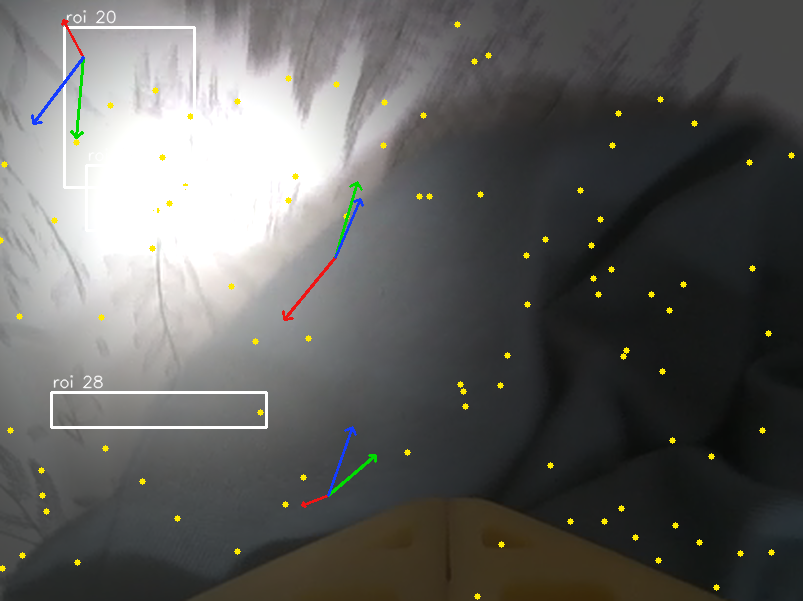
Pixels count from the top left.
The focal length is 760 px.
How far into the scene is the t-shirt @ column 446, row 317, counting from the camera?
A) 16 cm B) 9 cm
A) 16 cm

